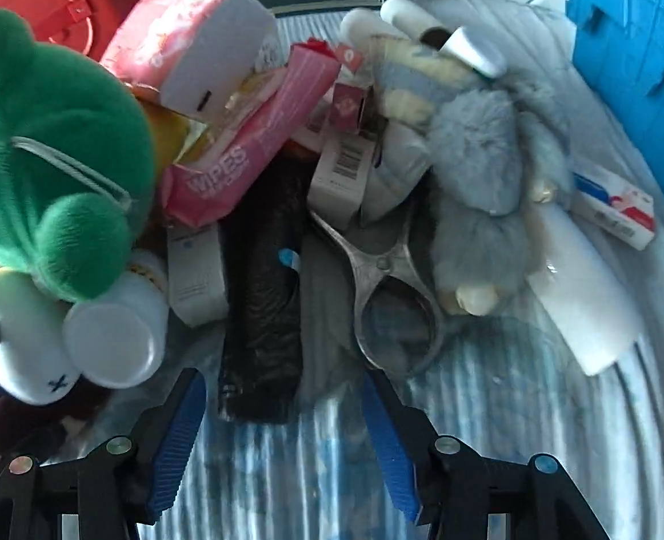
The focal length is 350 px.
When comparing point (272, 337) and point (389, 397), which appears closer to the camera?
point (389, 397)

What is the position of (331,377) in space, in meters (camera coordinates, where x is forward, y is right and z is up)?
(0.145, 0.001, -0.045)

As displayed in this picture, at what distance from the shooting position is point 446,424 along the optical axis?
0.435 feet

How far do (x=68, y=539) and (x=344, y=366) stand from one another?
169mm

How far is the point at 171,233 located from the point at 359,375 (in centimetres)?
10.4

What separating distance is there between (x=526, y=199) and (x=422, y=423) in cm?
10.2

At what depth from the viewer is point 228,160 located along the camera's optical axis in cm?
14.0

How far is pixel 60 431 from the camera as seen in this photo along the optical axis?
0.124 metres

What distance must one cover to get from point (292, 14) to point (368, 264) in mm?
368

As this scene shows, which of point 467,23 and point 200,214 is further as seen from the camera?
point 467,23

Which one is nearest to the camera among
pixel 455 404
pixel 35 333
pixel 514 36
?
pixel 35 333

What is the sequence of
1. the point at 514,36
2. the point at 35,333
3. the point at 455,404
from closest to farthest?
1. the point at 35,333
2. the point at 455,404
3. the point at 514,36

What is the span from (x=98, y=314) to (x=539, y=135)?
7.45 inches

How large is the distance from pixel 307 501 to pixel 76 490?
3.79 inches

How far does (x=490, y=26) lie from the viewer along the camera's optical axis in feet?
1.006

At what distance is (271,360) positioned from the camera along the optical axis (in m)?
0.123

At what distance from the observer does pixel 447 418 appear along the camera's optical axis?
134 millimetres

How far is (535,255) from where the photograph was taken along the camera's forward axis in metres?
0.146

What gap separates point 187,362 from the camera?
0.152 metres

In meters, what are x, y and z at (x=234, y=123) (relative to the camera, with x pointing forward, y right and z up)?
(0.146, -0.042, 0.067)

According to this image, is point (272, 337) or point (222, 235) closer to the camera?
point (272, 337)

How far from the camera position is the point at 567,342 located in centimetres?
14.4

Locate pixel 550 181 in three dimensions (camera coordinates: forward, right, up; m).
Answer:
(0.131, 0.098, 0.039)
